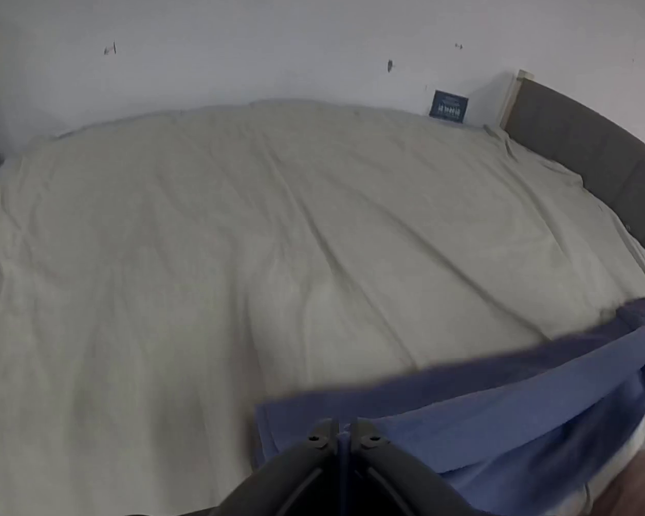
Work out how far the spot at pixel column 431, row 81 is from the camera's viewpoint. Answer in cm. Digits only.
99.4
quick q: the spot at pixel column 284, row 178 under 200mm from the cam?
No
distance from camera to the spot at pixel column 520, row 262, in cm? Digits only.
39.0
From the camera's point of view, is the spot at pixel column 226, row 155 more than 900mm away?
No
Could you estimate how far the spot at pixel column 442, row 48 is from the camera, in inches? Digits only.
35.4
